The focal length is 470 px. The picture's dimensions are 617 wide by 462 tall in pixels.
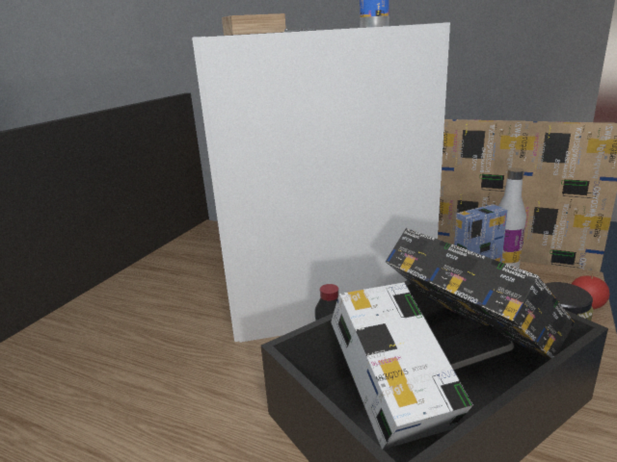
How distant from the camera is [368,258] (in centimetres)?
82.1

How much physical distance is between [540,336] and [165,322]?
0.651m

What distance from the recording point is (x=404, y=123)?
741 millimetres

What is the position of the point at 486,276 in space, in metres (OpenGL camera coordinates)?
(0.216, -0.056, -0.568)

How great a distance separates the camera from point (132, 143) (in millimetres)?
1105

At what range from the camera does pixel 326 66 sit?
0.685m

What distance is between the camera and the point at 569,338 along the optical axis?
2.155 feet

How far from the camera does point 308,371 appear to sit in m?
0.677

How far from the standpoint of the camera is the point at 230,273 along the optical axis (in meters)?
0.780

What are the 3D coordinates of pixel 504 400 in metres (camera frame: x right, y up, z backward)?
(0.214, -0.185, -0.511)

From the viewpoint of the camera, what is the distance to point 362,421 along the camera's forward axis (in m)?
0.647

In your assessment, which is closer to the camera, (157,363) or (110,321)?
(157,363)

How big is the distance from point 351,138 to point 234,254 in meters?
0.265

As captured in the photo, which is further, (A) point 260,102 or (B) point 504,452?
(A) point 260,102

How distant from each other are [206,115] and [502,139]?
2.319 feet

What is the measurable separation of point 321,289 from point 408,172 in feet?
0.786

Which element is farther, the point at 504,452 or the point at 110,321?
the point at 110,321
